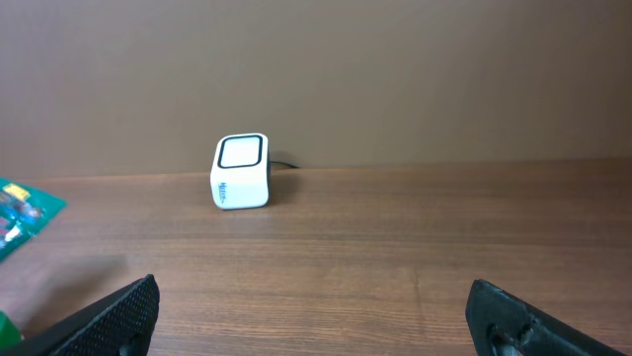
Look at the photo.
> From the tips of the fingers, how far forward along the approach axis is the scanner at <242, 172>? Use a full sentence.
The approach-axis offset between the TCP and the scanner at <242, 172> is 38.8 centimeters.
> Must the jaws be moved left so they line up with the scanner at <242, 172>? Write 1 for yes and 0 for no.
1
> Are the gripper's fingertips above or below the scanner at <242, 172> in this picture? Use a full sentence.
The gripper's fingertips appear below the scanner at <242, 172> in the picture.
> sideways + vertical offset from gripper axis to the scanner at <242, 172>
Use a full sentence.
The sideways and vertical offset from the gripper's axis to the scanner at <242, 172> is 11.3 centimeters left and 13.1 centimeters down.
